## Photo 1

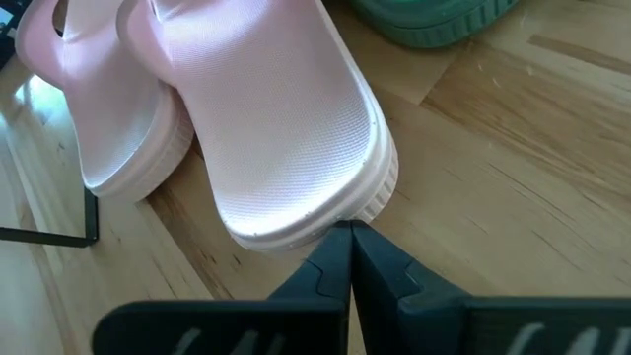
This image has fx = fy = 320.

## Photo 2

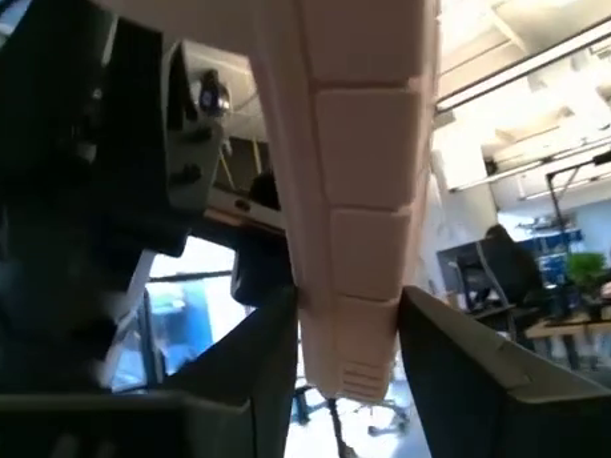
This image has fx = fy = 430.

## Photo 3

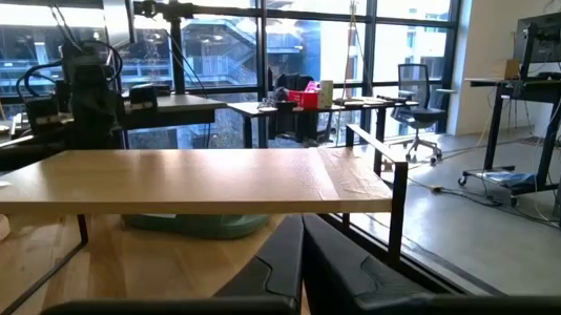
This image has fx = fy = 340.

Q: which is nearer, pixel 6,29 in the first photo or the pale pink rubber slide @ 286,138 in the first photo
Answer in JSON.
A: {"result": "pale pink rubber slide @ 286,138 in the first photo"}
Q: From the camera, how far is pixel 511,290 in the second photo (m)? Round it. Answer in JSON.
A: {"result_m": 2.96}
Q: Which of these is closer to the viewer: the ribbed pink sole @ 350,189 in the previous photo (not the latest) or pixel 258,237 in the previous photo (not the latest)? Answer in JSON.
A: {"result": "ribbed pink sole @ 350,189 in the previous photo (not the latest)"}
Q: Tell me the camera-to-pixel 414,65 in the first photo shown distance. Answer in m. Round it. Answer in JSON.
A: {"result_m": 0.15}
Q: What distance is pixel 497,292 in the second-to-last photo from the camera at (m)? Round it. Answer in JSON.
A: {"result_m": 3.00}
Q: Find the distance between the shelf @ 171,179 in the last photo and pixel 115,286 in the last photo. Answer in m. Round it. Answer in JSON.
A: {"result_m": 0.18}
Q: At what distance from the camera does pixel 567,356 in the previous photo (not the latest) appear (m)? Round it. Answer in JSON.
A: {"result_m": 2.82}
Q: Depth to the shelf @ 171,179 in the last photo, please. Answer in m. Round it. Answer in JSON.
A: {"result_m": 0.35}
